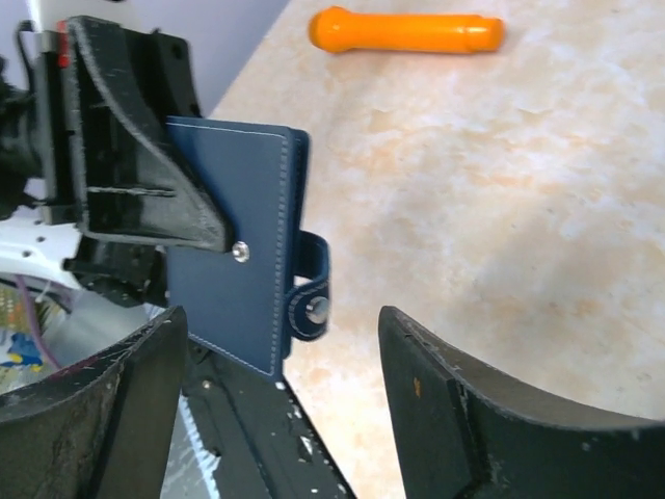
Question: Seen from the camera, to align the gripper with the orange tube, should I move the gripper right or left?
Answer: Right.

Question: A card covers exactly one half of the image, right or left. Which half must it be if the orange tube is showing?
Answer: Left.

